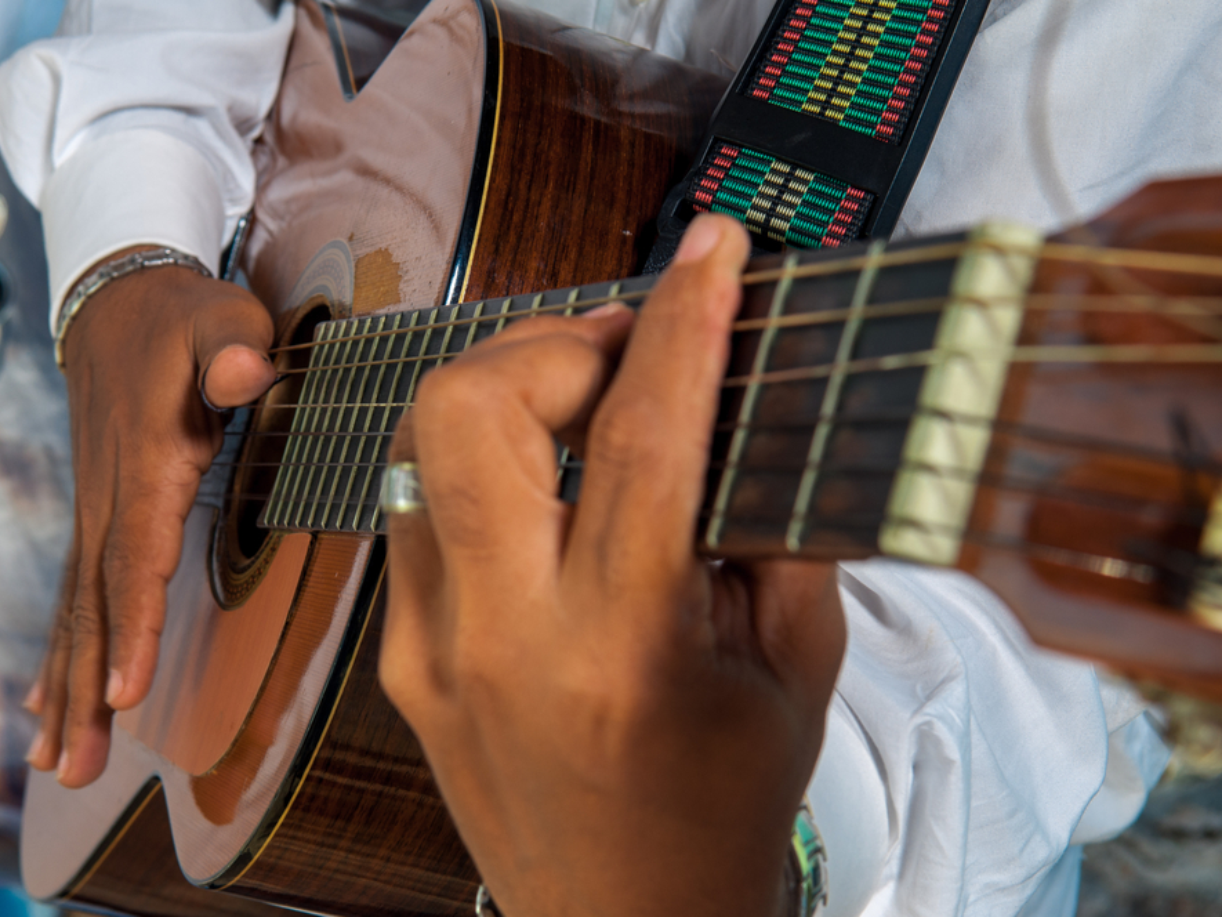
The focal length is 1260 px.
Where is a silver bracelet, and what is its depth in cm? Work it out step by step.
Pixel: (112, 276)
Opposite edges: (57, 321), (184, 252)
Apparent size = √((184 − 57)² + (321 − 252)²) = 145 px
Real size ≈ 7.0 cm
Depth = focal length × real size / apparent size = 1260 × 7.0 / 145 = 60.8 cm
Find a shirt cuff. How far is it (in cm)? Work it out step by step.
Pixel: (129, 205)
Opposite edges: (43, 232), (216, 177)
Apparent size = √((216 − 43)² + (232 − 177)²) = 182 px
Real size ≈ 9.0 cm
Depth = focal length × real size / apparent size = 1260 × 9.0 / 182 = 62.3 cm
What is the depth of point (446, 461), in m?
0.302
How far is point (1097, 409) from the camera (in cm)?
25.5
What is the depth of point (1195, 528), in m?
0.244
